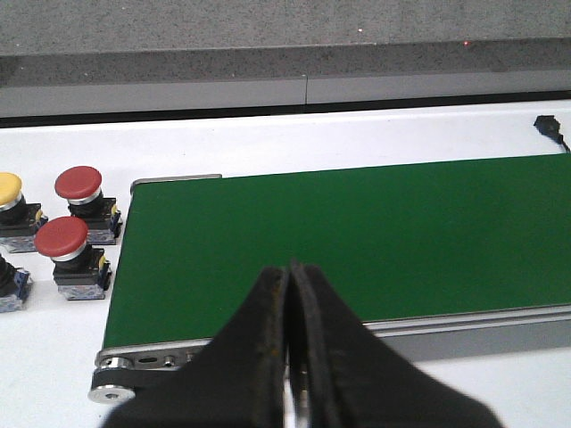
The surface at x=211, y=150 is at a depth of 51.7 cm.
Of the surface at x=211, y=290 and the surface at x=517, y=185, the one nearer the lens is the surface at x=211, y=290.
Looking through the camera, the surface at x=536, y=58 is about 52.8 cm away.
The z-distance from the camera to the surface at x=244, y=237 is 34.3 cm.
